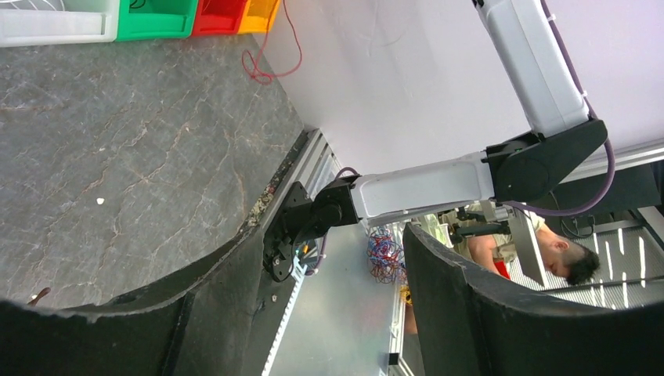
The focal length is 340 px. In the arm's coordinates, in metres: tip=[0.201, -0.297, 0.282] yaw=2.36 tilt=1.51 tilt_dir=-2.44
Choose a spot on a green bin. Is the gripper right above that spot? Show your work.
Green bin: pixel (153, 19)
Going straight down, the gripper lands at: (44, 313)
Gap right in the picture ≈ -0.045 m, ignoring height (the point only appears right of the landing spot because of the viewpoint)
Gap up in the picture ≈ 0.316 m
Picture right, in the arm's axes = (cos(yaw), sin(yaw)) = (cos(2.36), sin(2.36)) = (-0.710, 0.704)
Picture up, in the arm's axes = (-sin(yaw), cos(yaw)) = (-0.704, -0.710)
Move = gap right × picture right + gap up × picture up = -0.045 × (-0.710, 0.704) + 0.316 × (-0.704, -0.710) = (-0.191, -0.256) m
New position = tip + move = (0.201, -0.297) + (-0.191, -0.256) = (0.010, -0.553) m
Distance to move = √((-0.191)² + (-0.256)²) = 0.319 m
Lined up (within 0.02 m)? 0.319 ≥ 0.02, so no
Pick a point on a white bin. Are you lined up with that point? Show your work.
White bin: pixel (86, 23)
Going straight down, the gripper lands at: (44, 313)
Gap right in the picture ≈ -0.089 m, ignoring height (the point only appears right of the landing spot because of the viewpoint)
Gap up in the picture ≈ 0.247 m
Picture right, in the arm's axes = (cos(yaw), sin(yaw)) = (cos(2.36), sin(2.36)) = (-0.710, 0.704)
Picture up, in the arm's axes = (-sin(yaw), cos(yaw)) = (-0.704, -0.710)
Move = gap right × picture right + gap up × picture up = -0.089 × (-0.710, 0.704) + 0.247 × (-0.704, -0.710) = (-0.111, -0.238) m
New position = tip + move = (0.201, -0.297) + (-0.111, -0.238) = (0.090, -0.535) m
Distance to move = √((-0.111)² + (-0.238)²) = 0.263 m
Lined up (within 0.02 m)? 0.263 ≥ 0.02, so no
